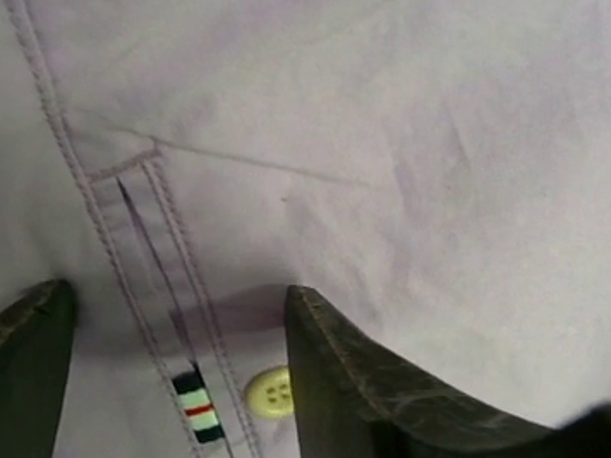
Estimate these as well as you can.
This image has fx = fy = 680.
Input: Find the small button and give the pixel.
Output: column 266, row 391
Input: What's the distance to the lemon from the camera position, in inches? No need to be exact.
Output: Not found.
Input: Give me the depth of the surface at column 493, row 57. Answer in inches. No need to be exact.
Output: 6 inches.
